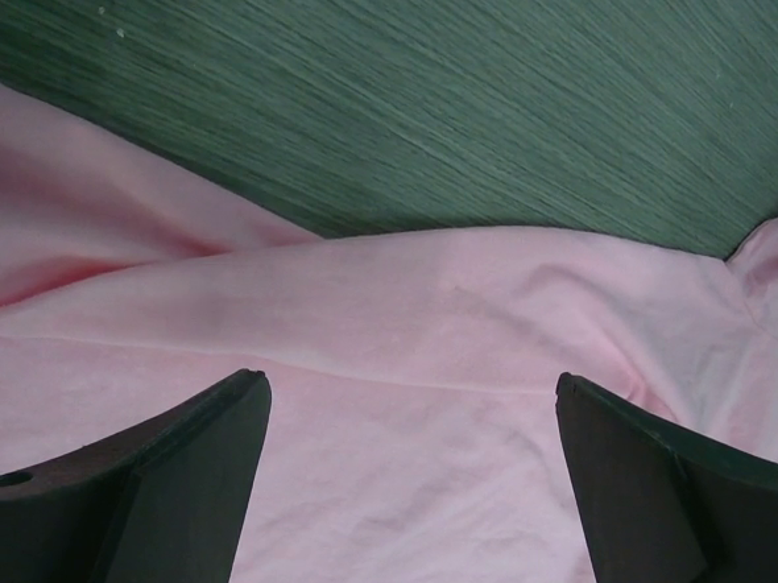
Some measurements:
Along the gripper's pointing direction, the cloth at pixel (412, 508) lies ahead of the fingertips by 1 centimetre.
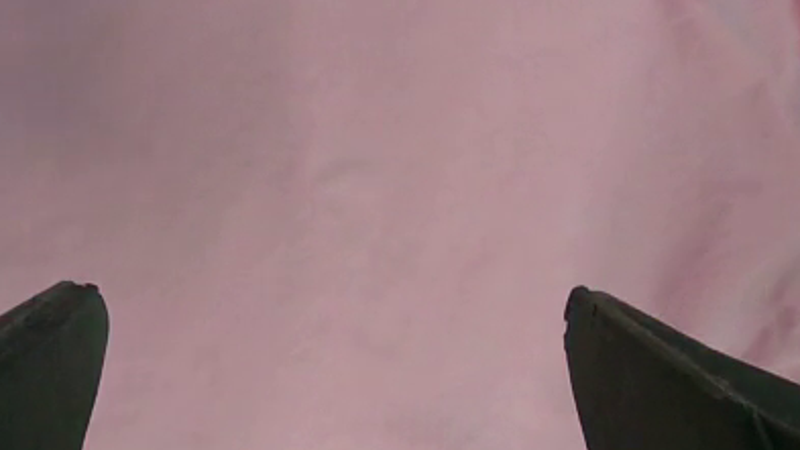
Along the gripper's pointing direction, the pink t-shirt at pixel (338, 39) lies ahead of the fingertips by 12 centimetres.
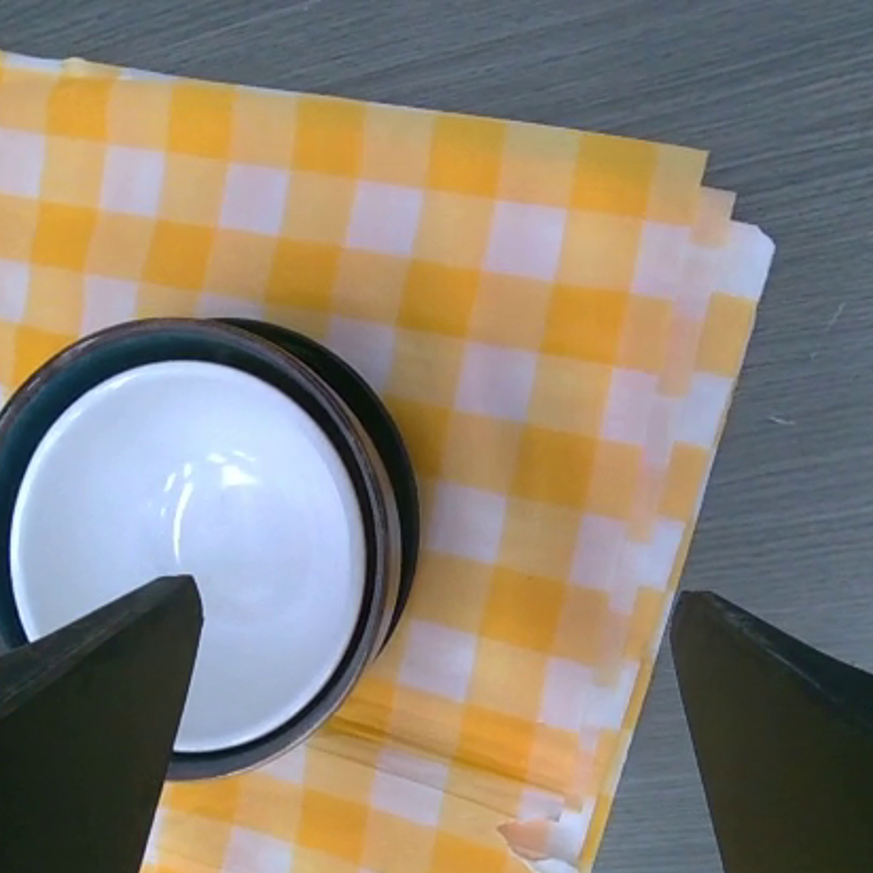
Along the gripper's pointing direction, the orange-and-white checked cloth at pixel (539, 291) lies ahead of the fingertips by 16 centimetres.
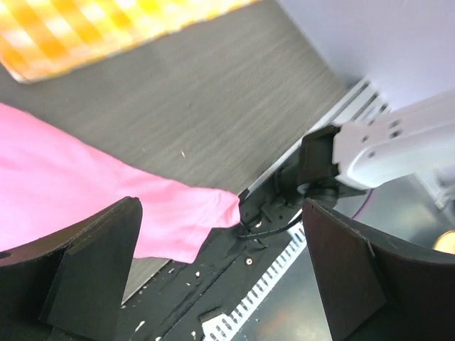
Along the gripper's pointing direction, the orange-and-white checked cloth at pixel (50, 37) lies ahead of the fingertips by 28 centimetres.
